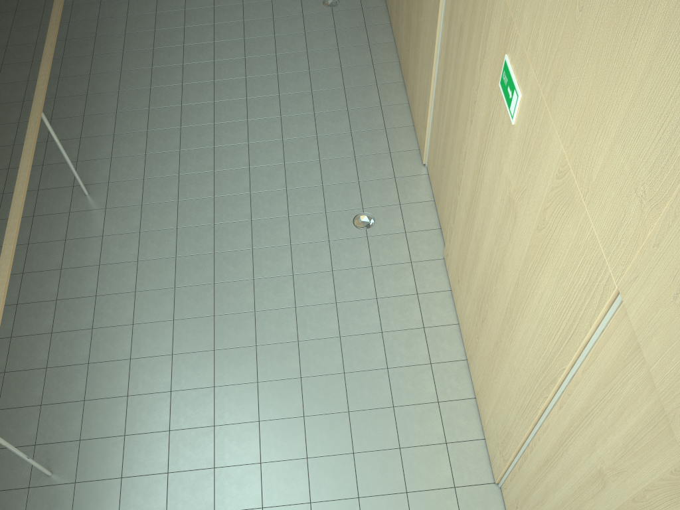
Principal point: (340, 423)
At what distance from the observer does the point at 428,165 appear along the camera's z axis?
195 inches

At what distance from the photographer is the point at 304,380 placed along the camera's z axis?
4168 mm

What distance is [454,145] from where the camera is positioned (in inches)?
157

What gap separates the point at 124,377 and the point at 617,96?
3575 millimetres

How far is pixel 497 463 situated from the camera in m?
3.64

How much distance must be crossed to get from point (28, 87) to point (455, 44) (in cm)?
458

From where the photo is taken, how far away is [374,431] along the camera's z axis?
3.97 meters

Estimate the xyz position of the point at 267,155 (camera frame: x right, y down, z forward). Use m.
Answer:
(-0.67, -2.48, 5.21)

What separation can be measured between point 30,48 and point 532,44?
6051mm

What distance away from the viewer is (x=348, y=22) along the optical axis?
19.7ft

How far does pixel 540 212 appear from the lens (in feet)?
8.24

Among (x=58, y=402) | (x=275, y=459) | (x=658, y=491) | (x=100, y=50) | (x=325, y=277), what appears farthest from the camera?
(x=100, y=50)

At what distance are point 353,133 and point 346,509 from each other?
143 inches

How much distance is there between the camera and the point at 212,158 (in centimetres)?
522

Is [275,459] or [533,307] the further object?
[275,459]

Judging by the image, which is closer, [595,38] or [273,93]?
[595,38]

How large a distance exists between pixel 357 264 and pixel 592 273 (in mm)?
2752

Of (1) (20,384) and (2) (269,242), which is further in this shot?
(2) (269,242)

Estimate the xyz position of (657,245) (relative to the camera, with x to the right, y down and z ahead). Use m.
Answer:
(0.94, -0.53, 1.66)

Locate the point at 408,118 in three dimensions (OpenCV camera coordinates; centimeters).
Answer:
(64, -289, 533)

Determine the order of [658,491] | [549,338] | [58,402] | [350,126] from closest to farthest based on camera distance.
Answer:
[658,491] < [549,338] < [58,402] < [350,126]

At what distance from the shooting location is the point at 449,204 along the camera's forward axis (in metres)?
4.32

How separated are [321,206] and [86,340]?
2.26 m
